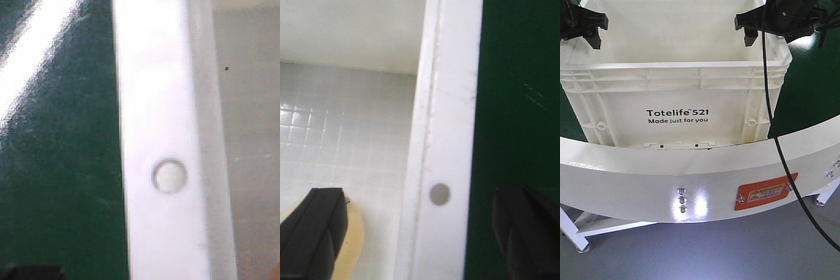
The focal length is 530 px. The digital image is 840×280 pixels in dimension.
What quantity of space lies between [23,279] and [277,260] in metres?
0.215

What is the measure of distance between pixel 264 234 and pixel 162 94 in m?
0.205

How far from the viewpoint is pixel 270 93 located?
1.047 feet

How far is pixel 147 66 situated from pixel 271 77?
22.0 centimetres

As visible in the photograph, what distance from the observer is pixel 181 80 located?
11.5 cm

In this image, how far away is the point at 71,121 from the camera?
0.347 m

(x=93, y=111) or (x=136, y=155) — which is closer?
(x=136, y=155)

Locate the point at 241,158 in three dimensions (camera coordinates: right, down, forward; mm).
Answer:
(60, 11, 311)

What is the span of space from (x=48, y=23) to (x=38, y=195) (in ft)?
0.366

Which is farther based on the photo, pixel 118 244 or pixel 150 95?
pixel 118 244

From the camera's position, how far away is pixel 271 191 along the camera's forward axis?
0.305 m

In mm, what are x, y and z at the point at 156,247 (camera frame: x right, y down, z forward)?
(3, 22, 109)

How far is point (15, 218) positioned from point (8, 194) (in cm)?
1.7

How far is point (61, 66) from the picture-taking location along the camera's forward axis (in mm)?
354

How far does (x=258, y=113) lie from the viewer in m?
0.317

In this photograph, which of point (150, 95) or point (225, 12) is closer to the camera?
point (150, 95)

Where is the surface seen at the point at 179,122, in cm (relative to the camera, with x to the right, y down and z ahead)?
(0.8, -0.4, 11.3)

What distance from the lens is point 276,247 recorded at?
295 mm

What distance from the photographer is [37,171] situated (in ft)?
1.143

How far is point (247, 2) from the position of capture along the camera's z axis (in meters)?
0.320
